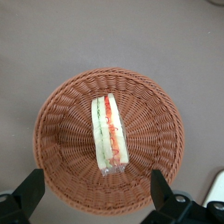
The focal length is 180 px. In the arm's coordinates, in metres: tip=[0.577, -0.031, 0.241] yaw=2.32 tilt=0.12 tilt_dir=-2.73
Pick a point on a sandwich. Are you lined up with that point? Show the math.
Sandwich: at (108, 136)
Going straight down, the gripper lands at: (101, 143)
Gap right in the image ≈ 0.012 m
Gap up in the image ≈ 0.010 m
Image right, in the arm's axes = (cos(yaw), sin(yaw)) = (cos(2.32), sin(2.32)) = (-0.681, 0.732)
Image up, in the arm's axes = (-sin(yaw), cos(yaw)) = (-0.732, -0.681)
Move = gap right × image right + gap up × image up = 0.012 × (-0.681, 0.732) + 0.010 × (-0.732, -0.681) = (-0.015, 0.002) m
New position = tip + move = (0.577, -0.031) + (-0.015, 0.002) = (0.562, -0.029) m
Length of the move = √((-0.015)² + 0.002²) = 0.015 m
Lined up (within 0.02 m)? 0.015 < 0.02, so yes
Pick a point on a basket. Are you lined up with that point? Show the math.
Basket: at (65, 154)
Going straight down, the gripper lands at: (101, 143)
Gap right in the image ≈ -0.080 m
Gap up in the image ≈ -0.044 m
Image right, in the arm's axes = (cos(yaw), sin(yaw)) = (cos(2.32), sin(2.32)) = (-0.681, 0.732)
Image up, in the arm's axes = (-sin(yaw), cos(yaw)) = (-0.732, -0.681)
Move = gap right × image right + gap up × image up = -0.080 × (-0.681, 0.732) + (-0.044) × (-0.732, -0.681) = (0.087, -0.029) m
New position = tip + move = (0.577, -0.031) + (0.087, -0.029) = (0.664, -0.060) m
Length of the move = √(0.087² + (-0.029)²) = 0.092 m
Lined up (within 0.02 m)? 0.092 ≥ 0.02, so no
